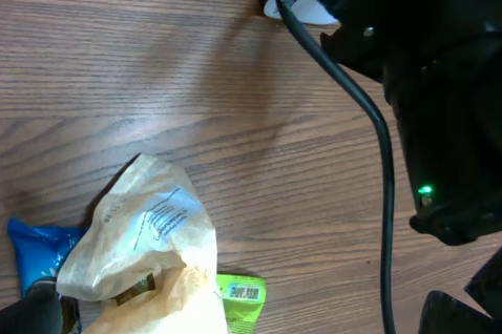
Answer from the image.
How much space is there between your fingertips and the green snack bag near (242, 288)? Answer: 239 mm
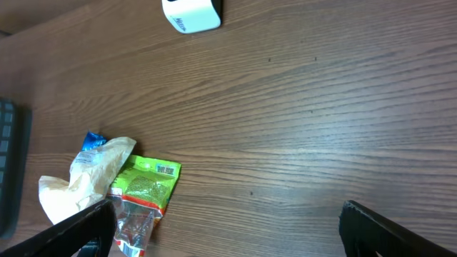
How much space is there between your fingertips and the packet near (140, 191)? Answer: 332 mm
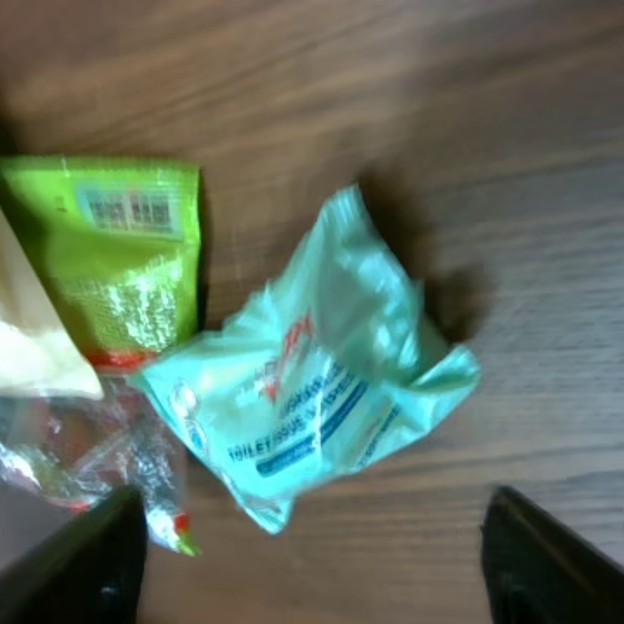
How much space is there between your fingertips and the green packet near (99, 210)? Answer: 141 mm
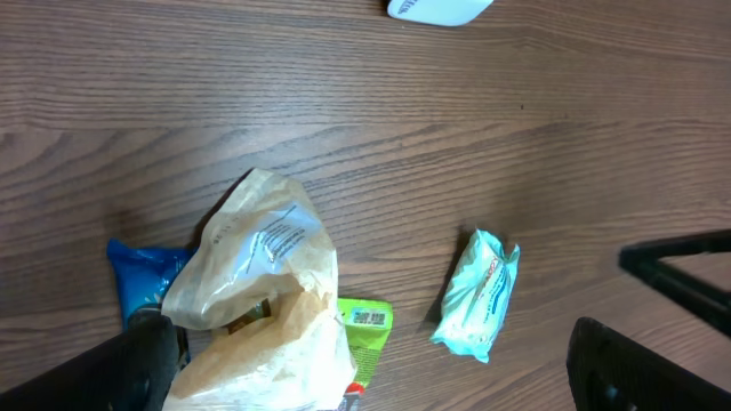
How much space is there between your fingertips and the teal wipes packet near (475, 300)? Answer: 281 mm
